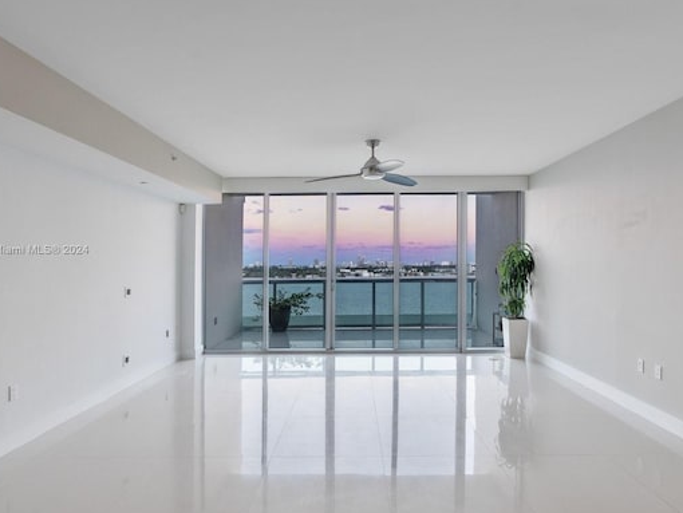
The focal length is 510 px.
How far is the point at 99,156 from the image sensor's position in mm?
3983

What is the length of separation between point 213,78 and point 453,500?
9.77ft

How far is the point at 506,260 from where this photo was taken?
7.08 m

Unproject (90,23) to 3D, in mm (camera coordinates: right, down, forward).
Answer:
(-1275, -1184, 2584)

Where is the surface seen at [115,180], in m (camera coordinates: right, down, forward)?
(-2.26, -0.76, 5.11)

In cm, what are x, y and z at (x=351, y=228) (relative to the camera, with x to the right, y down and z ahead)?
(15, -42, 760)

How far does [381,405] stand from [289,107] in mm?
2761

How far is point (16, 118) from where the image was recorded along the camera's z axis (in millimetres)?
2931

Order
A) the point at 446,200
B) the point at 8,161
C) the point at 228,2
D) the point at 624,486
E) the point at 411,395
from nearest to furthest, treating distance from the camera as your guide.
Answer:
the point at 228,2
the point at 624,486
the point at 8,161
the point at 411,395
the point at 446,200

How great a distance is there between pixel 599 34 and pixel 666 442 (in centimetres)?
296

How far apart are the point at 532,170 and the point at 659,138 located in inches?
108

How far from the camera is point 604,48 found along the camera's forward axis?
2.86 metres

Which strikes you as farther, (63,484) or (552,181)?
(552,181)

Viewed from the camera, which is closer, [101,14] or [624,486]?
[101,14]

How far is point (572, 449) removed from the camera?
12.0 feet

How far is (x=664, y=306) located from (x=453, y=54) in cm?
271

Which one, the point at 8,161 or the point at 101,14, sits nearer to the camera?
the point at 101,14

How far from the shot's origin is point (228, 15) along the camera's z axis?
8.18 feet

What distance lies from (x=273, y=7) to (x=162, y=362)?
17.1 ft

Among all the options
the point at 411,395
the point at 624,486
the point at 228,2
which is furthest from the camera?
the point at 411,395

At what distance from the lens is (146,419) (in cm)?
436

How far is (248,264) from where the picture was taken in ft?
25.1

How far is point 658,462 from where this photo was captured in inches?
134
